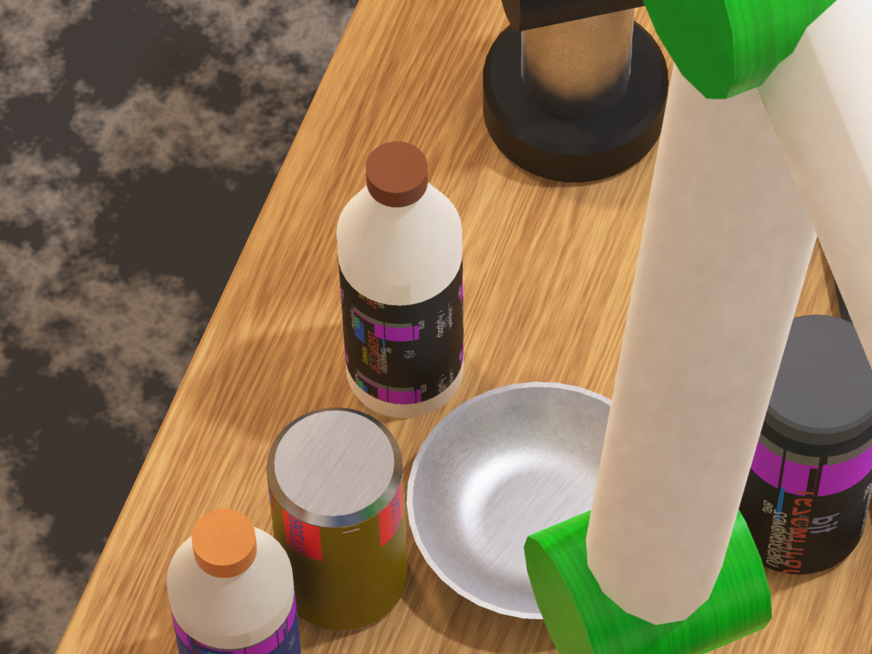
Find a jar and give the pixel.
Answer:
(813,451)

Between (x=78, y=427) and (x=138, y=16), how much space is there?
40.7 centimetres

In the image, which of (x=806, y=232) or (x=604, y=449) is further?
(x=604, y=449)

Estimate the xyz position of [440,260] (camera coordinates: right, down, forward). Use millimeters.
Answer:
(2, -33, 1657)

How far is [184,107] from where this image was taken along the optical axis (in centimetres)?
284.6

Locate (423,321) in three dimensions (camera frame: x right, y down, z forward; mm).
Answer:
(-6, -3, 1690)

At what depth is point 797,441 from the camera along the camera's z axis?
1.604 metres

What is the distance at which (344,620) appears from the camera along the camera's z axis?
1.693m

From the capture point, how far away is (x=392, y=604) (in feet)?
5.589

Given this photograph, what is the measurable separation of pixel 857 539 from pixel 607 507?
35.1cm

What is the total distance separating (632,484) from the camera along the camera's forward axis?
1352mm

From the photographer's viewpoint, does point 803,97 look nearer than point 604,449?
Yes

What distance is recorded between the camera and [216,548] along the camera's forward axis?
5.154ft

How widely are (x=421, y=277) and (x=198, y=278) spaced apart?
1.118m

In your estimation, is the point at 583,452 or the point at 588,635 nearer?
the point at 588,635

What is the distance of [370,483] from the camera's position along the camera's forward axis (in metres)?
1.613

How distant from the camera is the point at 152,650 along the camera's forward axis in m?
1.703

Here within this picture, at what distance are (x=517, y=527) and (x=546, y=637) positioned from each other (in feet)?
0.206
